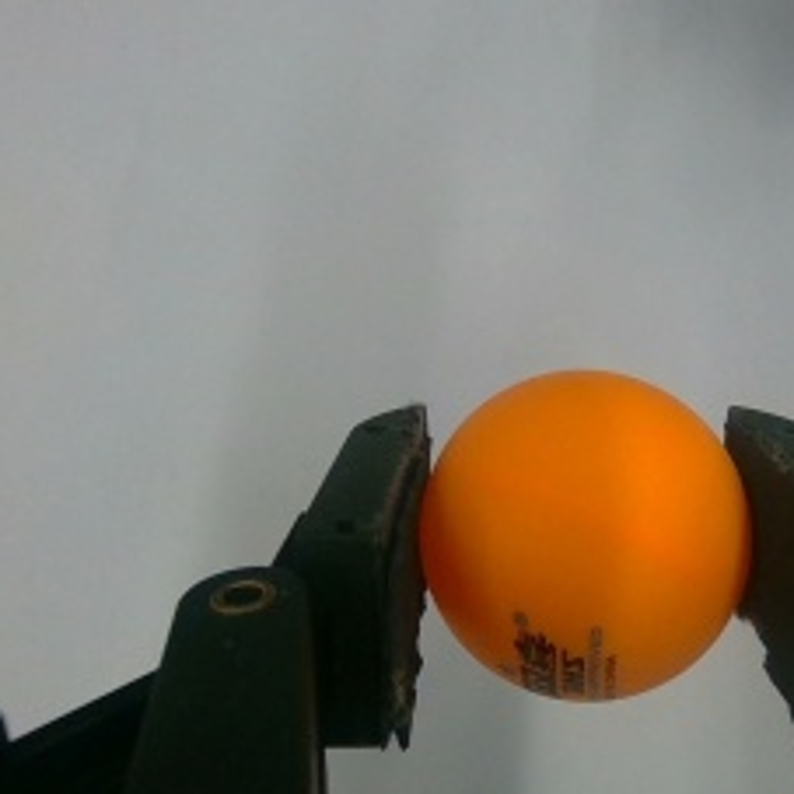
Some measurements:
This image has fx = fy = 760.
Question: Do you know how wide the orange ball is? Roughly is fine.
Answer: 35 millimetres

Question: Tell me the distance from the viewpoint to the orange ball. Roughly is fine.
Answer: 71 millimetres

